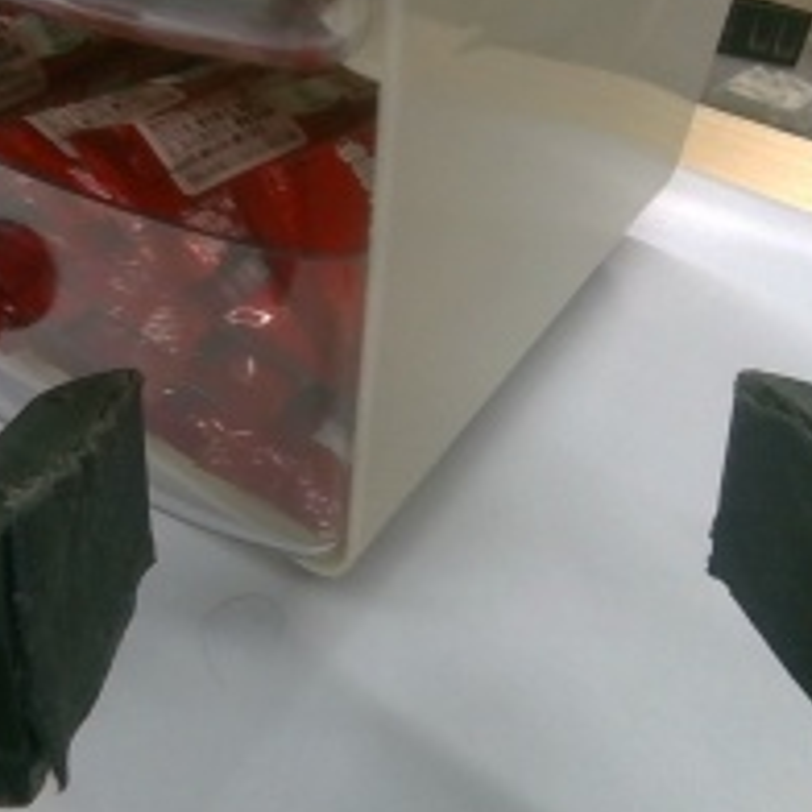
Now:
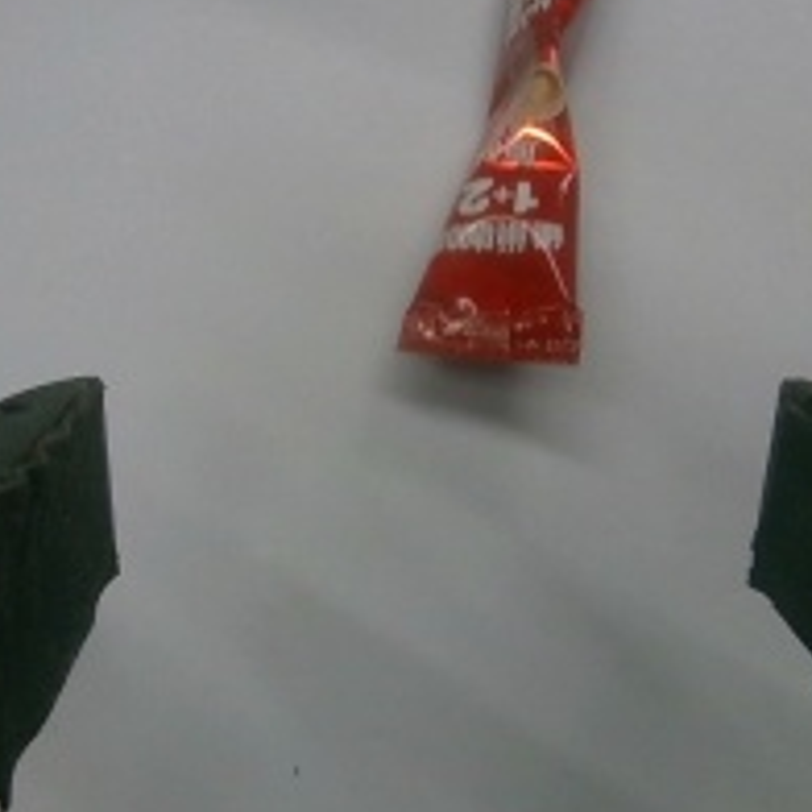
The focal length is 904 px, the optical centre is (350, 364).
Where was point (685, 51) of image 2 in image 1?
out of view
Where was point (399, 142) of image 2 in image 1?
out of view
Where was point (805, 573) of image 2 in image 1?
on the gripper
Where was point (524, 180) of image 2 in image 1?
out of view
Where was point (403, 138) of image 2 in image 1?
out of view
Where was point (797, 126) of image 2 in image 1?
out of view
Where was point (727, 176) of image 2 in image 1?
out of view
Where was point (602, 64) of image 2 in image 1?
out of view
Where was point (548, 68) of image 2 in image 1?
out of view
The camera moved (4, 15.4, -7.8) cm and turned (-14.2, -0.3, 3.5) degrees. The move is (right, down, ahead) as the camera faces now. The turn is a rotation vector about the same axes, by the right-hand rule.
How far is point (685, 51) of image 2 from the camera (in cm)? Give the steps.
In image 1: out of view, so can't triangulate
Estimated depth ≈ 19.3 cm
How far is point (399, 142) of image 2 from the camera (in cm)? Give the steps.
In image 1: out of view, so can't triangulate
Estimated depth ≈ 17.7 cm
